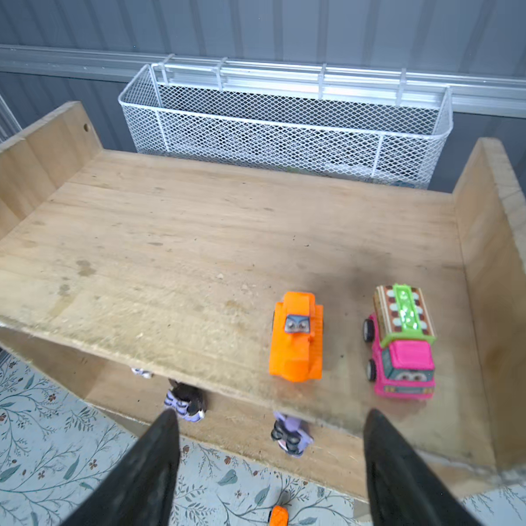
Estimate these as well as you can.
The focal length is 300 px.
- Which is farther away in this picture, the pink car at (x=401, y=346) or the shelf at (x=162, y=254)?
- the shelf
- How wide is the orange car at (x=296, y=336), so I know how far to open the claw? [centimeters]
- about 2.8 centimeters
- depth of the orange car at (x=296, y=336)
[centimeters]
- about 15.8 centimeters
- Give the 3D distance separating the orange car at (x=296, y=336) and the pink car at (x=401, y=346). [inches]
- about 2.1 inches
